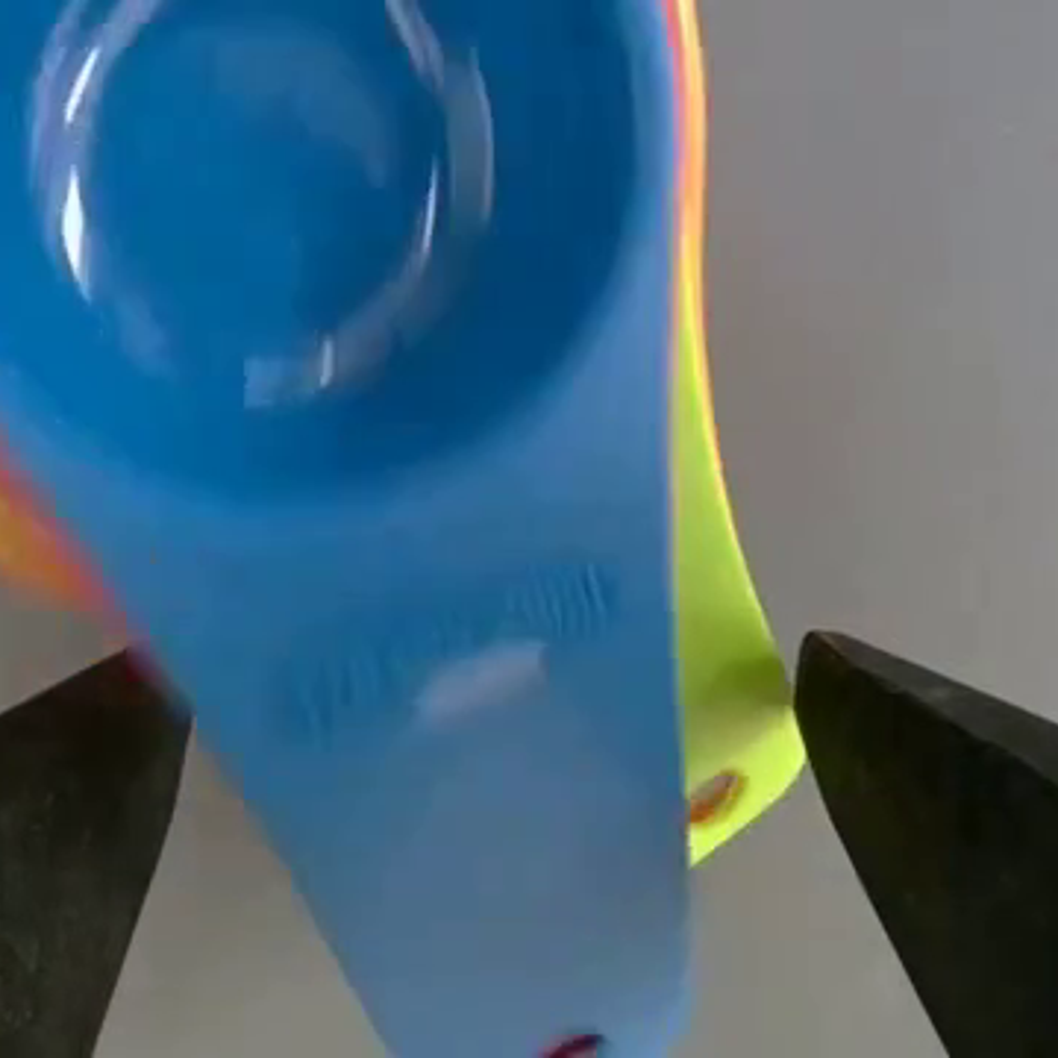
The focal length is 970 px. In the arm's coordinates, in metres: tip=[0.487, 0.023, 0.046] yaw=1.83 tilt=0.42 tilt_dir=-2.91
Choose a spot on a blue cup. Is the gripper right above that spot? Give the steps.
Blue cup: at (280, 268)
Going straight down, the gripper lands at: (520, 696)
Offset right in the picture ≈ -0.023 m
Offset up in the picture ≈ 0.041 m
Picture right, in the arm's axes = (cos(yaw), sin(yaw)) = (cos(1.83), sin(1.83)) = (-0.256, 0.967)
Picture up, in the arm's axes = (-sin(yaw), cos(yaw)) = (-0.967, -0.256)
Move = offset right * picture right + offset up * picture up = -0.023 * (-0.256, 0.967) + 0.041 * (-0.967, -0.256) = (-0.034, -0.033) m
Goal = tip + move = (0.487, 0.023) + (-0.034, -0.033) = (0.453, -0.010) m
Distance to move = sqrt((-0.034)^2 + (-0.033)^2) = 0.047 m
Lined up (within 0.02 m)? 0.047 >= 0.02, so no
